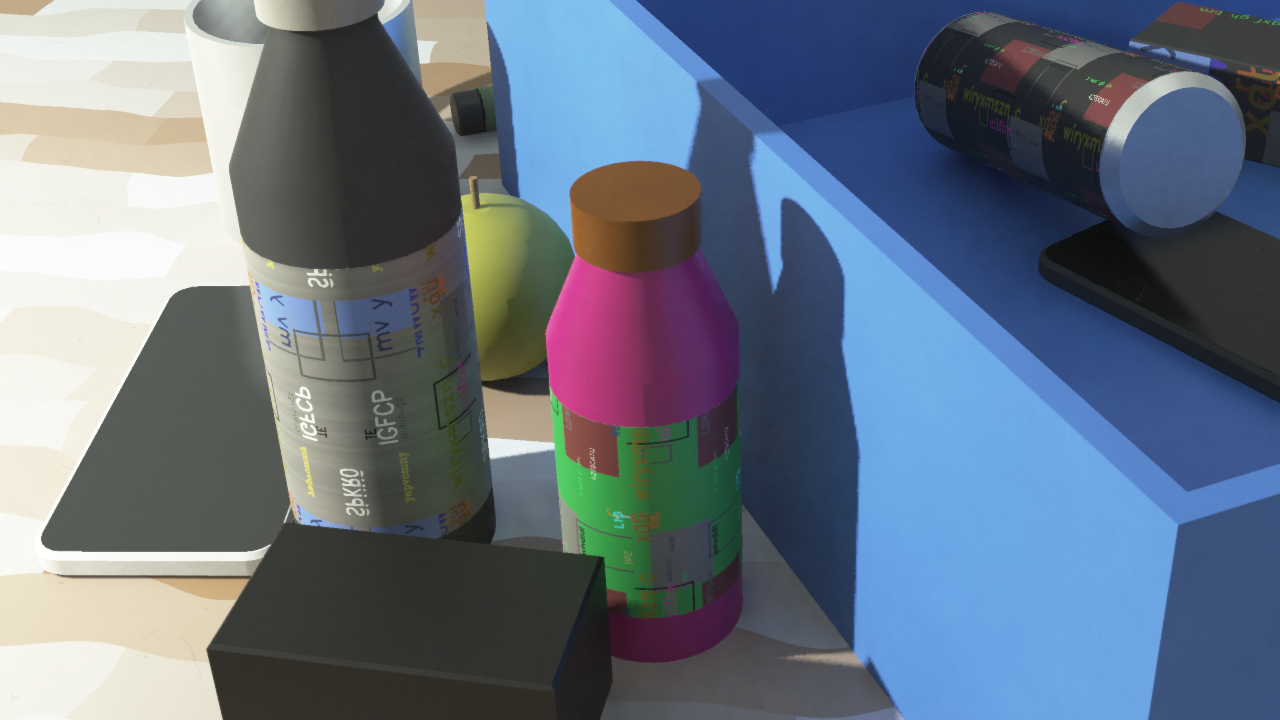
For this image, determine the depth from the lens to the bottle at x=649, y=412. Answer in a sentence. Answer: It's roughly 40.7 cm from the lens.
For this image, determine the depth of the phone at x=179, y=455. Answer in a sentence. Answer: It's roughly 52.0 cm from the lens.
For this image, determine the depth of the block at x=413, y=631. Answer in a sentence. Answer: It's roughly 40.0 cm from the lens.
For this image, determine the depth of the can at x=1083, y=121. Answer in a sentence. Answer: It's roughly 55.8 cm from the lens.
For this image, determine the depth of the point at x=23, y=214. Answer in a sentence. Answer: It's roughly 67.3 cm from the lens.
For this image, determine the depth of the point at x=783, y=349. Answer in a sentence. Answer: It's roughly 44.5 cm from the lens.
